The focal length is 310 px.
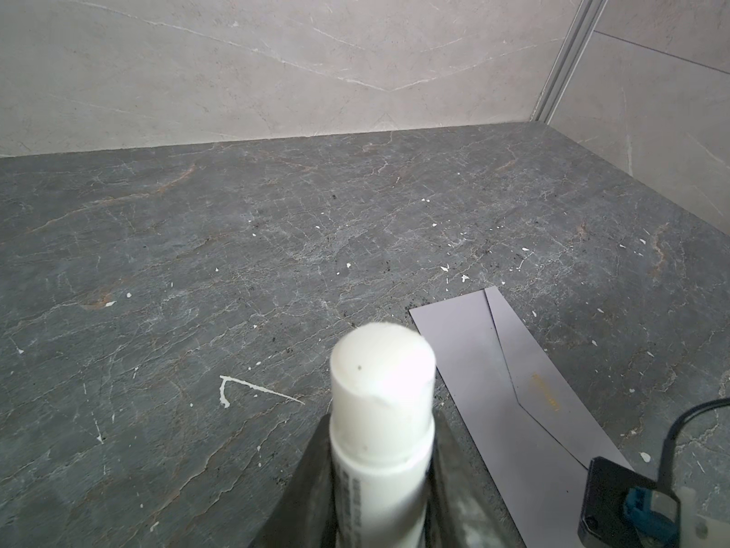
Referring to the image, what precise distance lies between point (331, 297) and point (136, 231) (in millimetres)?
224

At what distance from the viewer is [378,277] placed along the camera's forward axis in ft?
1.096

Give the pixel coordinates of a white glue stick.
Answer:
[382, 379]

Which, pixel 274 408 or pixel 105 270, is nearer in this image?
pixel 274 408

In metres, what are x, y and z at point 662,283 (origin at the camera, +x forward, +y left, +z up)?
(0.372, -0.385, -0.012)

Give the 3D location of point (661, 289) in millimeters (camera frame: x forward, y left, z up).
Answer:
(365, -376, -18)

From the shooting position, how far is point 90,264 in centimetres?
31.0

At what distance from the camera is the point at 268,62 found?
0.462m

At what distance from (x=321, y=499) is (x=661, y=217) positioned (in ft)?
2.185

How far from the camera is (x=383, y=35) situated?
1.627ft

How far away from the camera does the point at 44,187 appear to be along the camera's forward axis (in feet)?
1.235

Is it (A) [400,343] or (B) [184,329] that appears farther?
(B) [184,329]

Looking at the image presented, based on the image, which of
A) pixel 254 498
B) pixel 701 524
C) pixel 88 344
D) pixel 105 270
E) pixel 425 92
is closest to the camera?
pixel 701 524

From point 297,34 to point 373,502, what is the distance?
551 millimetres

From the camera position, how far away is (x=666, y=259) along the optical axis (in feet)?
1.329

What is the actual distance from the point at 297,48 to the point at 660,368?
23.58 inches

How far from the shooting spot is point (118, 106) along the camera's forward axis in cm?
43.4

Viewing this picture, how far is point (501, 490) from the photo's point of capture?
8.47 inches
